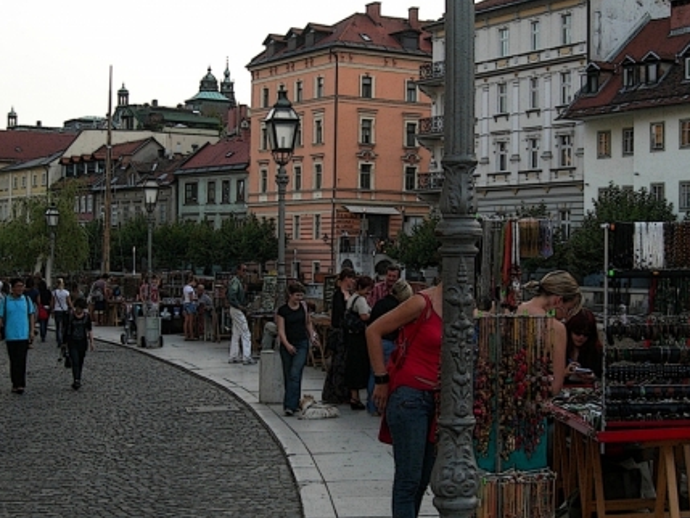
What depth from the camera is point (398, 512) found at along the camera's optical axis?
7102mm

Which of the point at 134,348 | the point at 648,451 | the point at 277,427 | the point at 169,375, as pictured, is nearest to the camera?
the point at 648,451

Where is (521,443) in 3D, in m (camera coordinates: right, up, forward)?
(1.01, -1.06, 7.05)

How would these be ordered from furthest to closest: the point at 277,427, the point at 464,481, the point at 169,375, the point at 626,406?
1. the point at 169,375
2. the point at 277,427
3. the point at 626,406
4. the point at 464,481

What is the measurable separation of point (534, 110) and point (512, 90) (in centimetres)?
236

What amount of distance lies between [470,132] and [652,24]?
60.9m

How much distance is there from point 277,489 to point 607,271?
469 centimetres

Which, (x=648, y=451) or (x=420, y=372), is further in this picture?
(x=648, y=451)

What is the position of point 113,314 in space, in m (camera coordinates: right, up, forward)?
(-7.93, -1.90, 41.87)

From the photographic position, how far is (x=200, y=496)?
10.2 meters

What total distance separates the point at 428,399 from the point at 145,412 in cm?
1018

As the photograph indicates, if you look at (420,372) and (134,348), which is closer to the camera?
(420,372)

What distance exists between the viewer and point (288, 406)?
50.6 ft

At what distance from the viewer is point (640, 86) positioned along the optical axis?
58183 millimetres

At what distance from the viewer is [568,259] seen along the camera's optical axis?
52503 mm

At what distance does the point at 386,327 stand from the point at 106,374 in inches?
668

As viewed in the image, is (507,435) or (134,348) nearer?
(507,435)

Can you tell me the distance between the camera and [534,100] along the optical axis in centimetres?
6507

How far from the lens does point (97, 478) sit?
11.1m

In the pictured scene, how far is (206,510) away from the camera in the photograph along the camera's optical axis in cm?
952

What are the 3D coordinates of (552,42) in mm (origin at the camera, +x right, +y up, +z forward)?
(10699, 11149, 64235)

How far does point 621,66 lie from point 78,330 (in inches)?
1778

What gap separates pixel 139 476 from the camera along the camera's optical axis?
11177mm
